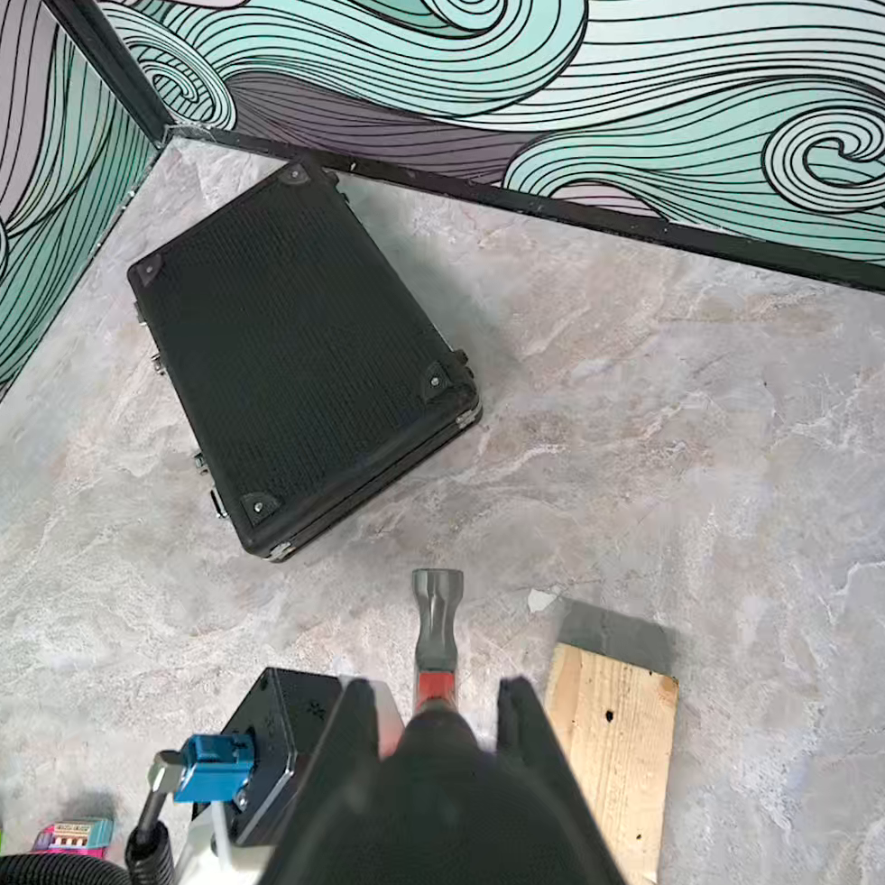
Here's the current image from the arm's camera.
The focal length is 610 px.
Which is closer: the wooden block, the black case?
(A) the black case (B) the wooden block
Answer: (B)
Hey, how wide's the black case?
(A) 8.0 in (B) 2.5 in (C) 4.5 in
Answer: (A)
